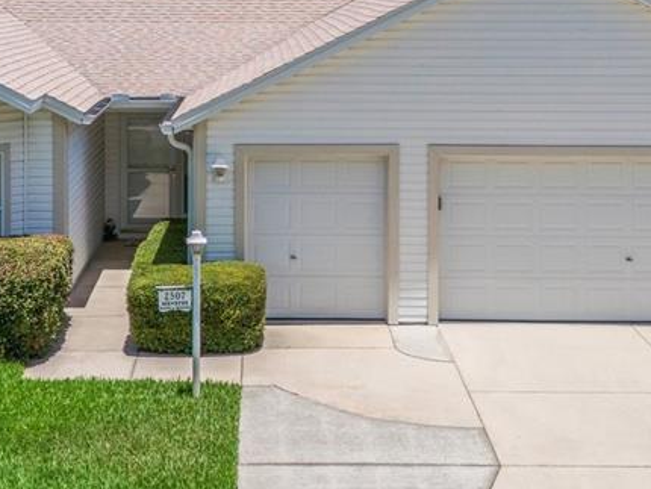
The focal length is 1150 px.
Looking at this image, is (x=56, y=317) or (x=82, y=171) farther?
(x=82, y=171)

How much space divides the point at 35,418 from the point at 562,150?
7048 millimetres

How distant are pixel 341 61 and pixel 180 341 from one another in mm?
3862

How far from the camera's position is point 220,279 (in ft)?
41.9

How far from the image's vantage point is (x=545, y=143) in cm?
1403

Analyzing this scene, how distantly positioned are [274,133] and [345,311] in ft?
7.81

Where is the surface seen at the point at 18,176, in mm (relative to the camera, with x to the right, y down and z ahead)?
(-4008, -896, 14959)

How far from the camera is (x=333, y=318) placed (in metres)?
14.4

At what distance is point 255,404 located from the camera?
11.3 meters

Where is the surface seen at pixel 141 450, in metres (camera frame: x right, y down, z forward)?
(-1.55, 1.72, 9.89)

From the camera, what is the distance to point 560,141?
14.0 meters

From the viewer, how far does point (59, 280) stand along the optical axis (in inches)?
511

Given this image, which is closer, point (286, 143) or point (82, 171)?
point (286, 143)

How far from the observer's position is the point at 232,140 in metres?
13.9

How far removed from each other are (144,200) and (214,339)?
760 cm

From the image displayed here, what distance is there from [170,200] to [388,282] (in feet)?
22.4

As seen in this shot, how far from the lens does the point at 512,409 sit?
37.1 feet

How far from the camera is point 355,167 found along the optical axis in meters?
14.1

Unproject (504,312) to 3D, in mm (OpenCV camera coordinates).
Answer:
(2226, 829, 14451)

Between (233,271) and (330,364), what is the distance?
60.0 inches
